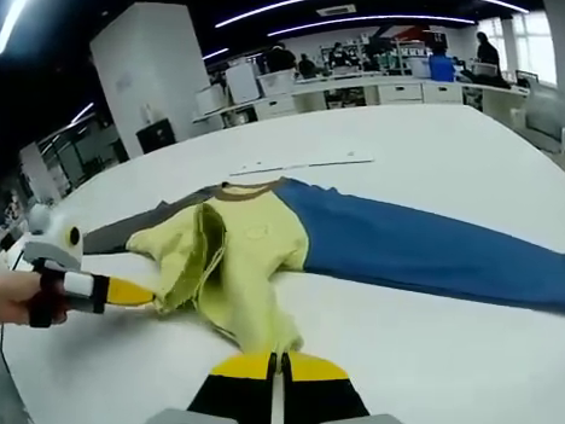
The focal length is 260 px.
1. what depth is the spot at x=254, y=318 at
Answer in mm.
around 175 mm
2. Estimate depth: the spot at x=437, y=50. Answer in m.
around 3.178 m
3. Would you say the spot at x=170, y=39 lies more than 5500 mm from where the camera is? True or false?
false
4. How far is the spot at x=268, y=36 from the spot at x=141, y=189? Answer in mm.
around 5896 mm
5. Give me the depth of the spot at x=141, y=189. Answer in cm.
around 65.9 cm
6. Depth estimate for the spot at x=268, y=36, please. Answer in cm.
around 494.7 cm
